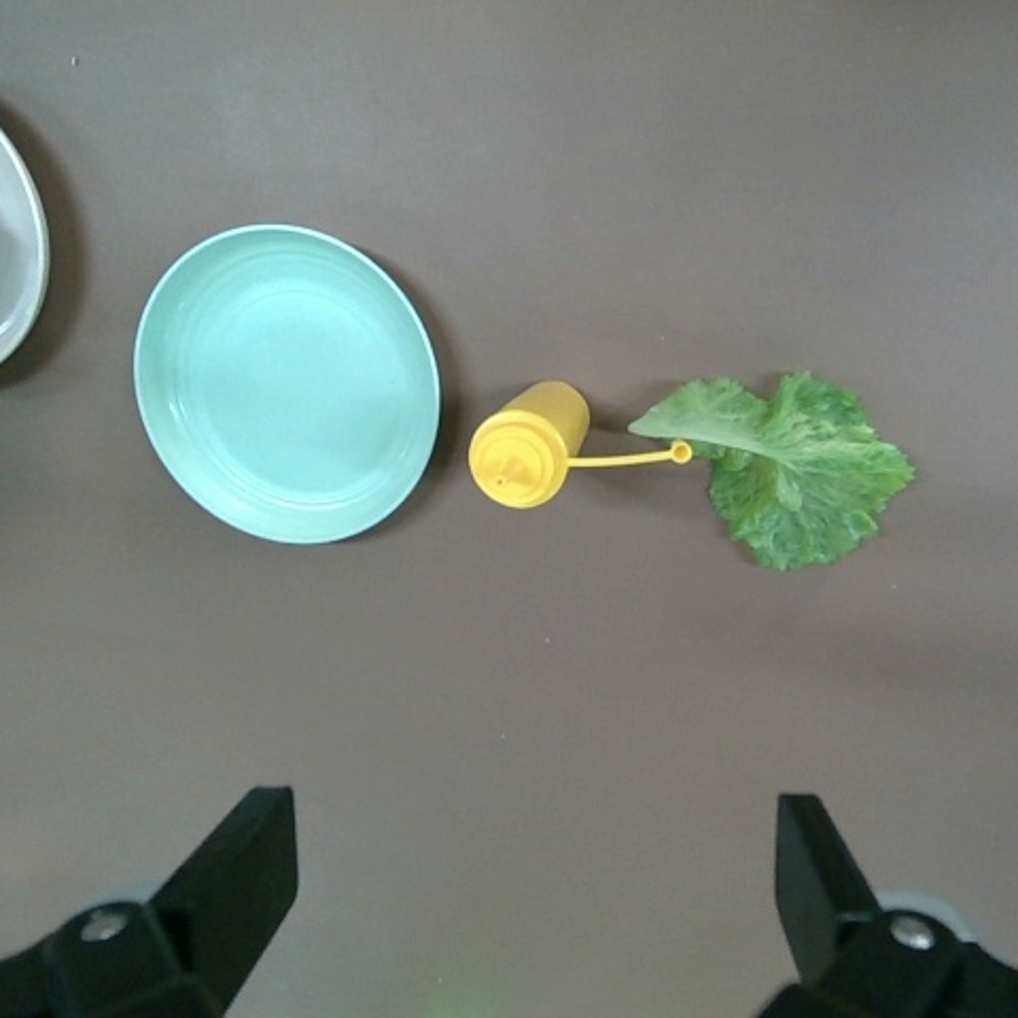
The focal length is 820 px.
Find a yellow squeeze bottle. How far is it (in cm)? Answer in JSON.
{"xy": [522, 450], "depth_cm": 37.9}
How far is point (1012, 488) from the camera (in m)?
0.51
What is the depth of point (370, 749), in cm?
60.5
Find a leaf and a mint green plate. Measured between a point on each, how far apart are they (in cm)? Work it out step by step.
Leaf: pixel (806, 476), depth ≈ 50.2 cm
Mint green plate: pixel (287, 387), depth ≈ 53.1 cm
Difference in the image plane ≈ 33.4 cm
Depth difference = 53.1 − 50.2 = 2.9 cm
Total distance = √(difference in the image plane² + depth difference²) = √(33.4² + 2.9²) = 33.5 cm
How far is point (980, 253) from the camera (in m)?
0.48
